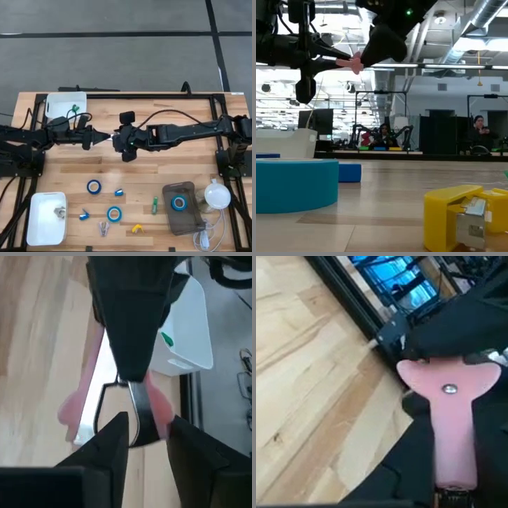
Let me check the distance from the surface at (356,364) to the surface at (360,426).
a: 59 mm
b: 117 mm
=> b
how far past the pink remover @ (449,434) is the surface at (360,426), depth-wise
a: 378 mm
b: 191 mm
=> a
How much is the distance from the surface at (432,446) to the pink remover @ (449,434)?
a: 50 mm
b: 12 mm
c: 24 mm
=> b
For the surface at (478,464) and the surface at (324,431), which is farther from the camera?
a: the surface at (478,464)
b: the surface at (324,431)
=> b
